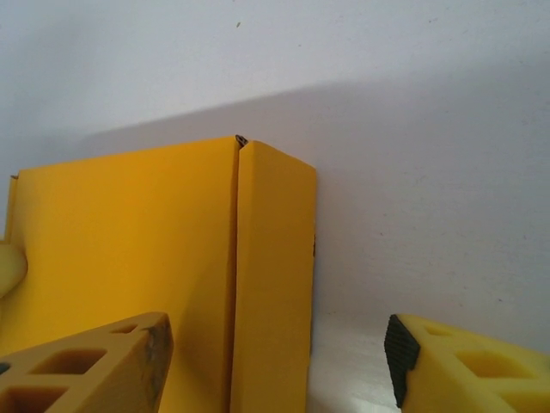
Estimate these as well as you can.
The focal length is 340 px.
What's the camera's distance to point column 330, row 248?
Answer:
12.1 centimeters
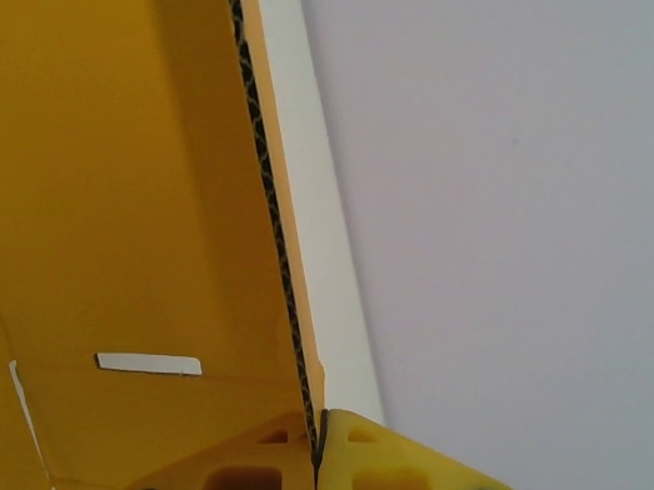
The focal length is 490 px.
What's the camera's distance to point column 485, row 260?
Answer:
46.4 centimeters
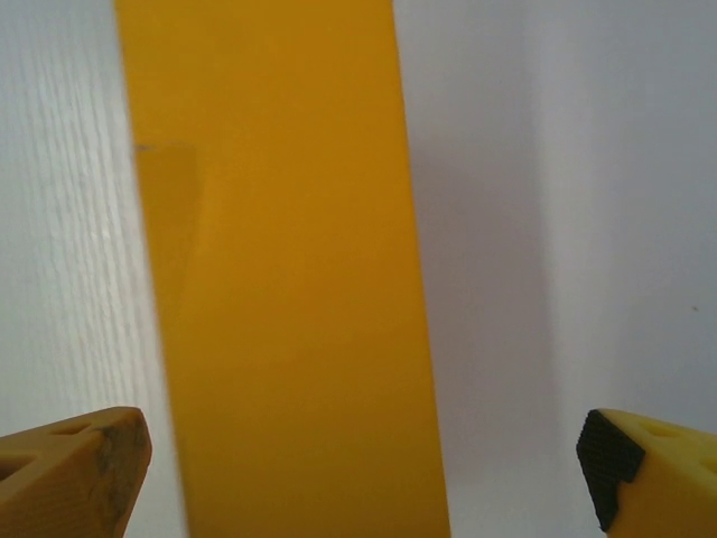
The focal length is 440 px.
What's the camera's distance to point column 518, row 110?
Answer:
17.8 centimeters
